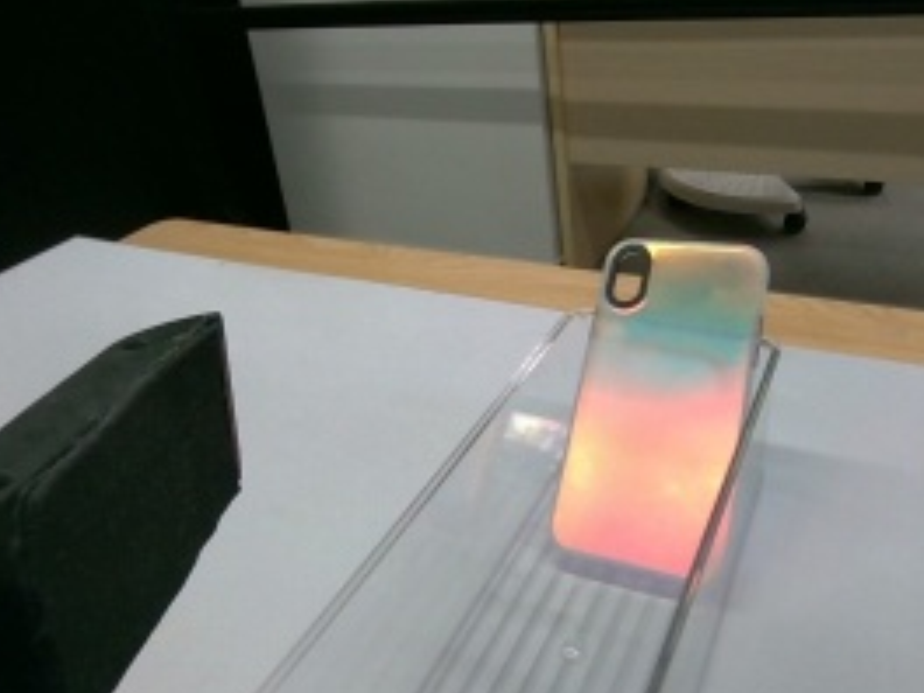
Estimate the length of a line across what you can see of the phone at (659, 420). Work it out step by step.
Real size ~ 14.2 cm
Edge pixels: (630, 567), (694, 244)
Size in the image = sqrt((694 - 630)**2 + (567 - 244)**2) = 329 px
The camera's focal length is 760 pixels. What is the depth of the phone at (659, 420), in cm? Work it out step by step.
Depth = focal length * real size / size in the image = 760 * 14.2 / 329 = 32.8 cm
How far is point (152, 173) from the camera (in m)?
1.56
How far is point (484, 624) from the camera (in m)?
0.30
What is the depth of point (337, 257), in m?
0.67
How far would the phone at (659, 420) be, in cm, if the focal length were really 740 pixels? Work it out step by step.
Depth = focal length * real size / size in the image = 740 * 14.2 / 329 = 31.9 cm
